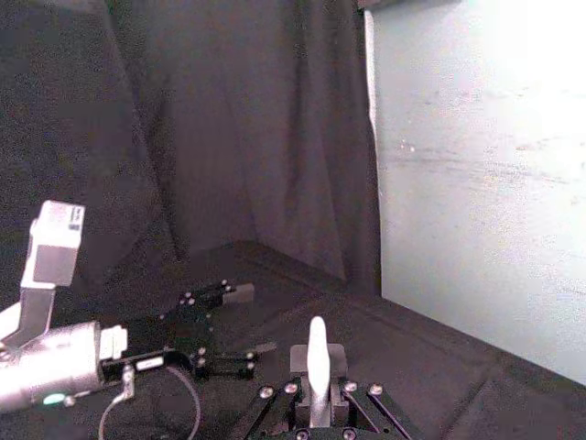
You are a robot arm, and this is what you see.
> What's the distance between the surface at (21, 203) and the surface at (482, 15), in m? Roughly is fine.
The distance is about 0.87 meters.
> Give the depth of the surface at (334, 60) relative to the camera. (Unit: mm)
Close to 783 millimeters.
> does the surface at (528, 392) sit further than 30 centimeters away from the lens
Yes
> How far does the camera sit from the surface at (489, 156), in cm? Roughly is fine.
That's 68 centimeters.
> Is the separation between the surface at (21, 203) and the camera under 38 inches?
Yes
